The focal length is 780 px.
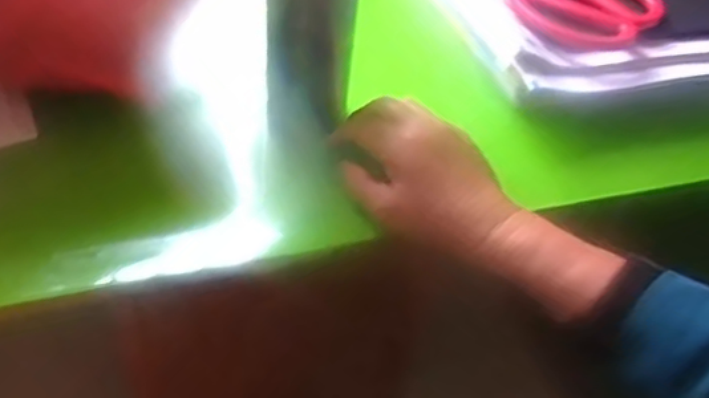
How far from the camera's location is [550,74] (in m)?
0.60

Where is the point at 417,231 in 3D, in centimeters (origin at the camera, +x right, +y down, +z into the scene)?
(3.8, 2.1, 51.4)

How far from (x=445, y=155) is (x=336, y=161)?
79mm

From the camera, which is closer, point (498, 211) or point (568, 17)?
point (498, 211)

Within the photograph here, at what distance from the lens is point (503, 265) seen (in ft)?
1.66

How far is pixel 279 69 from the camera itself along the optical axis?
0.56 m

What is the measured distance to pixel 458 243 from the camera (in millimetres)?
510

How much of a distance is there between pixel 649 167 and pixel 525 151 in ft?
0.30

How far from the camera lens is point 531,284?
1.657ft

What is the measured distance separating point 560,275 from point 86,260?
29.9 cm

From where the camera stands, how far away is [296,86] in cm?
57.1

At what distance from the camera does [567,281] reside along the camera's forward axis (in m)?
0.49

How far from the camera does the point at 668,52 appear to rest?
636mm

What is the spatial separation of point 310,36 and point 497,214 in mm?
172

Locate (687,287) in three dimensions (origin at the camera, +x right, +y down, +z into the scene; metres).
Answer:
(0.179, 0.049, 0.473)

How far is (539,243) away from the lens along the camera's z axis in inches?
19.66

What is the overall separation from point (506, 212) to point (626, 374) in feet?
0.38

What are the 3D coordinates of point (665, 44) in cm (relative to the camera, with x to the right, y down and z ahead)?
(22.6, -11.5, 63.6)

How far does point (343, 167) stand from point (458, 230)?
9.6 cm
